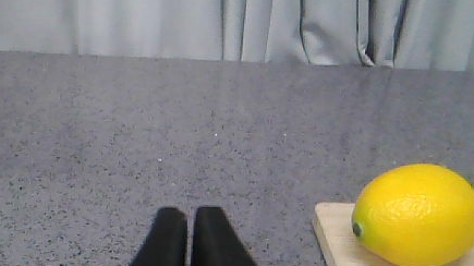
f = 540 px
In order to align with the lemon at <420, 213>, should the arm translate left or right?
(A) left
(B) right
B
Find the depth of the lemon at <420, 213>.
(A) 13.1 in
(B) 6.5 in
A
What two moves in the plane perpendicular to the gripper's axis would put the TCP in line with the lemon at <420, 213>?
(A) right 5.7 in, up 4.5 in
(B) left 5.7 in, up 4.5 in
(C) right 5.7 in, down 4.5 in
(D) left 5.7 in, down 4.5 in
C
